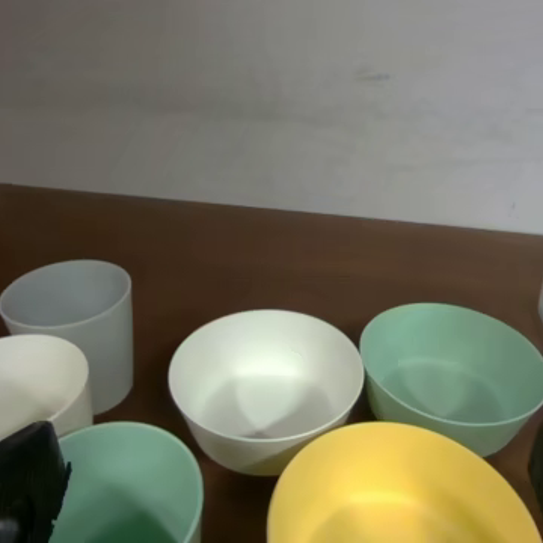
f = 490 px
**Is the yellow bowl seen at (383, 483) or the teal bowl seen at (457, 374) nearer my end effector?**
the yellow bowl

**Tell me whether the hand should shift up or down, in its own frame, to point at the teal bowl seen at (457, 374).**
down

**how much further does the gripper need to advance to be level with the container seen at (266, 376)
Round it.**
21 cm

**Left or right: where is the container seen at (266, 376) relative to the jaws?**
left

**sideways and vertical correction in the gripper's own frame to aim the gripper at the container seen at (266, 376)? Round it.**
left 3 cm / down 15 cm

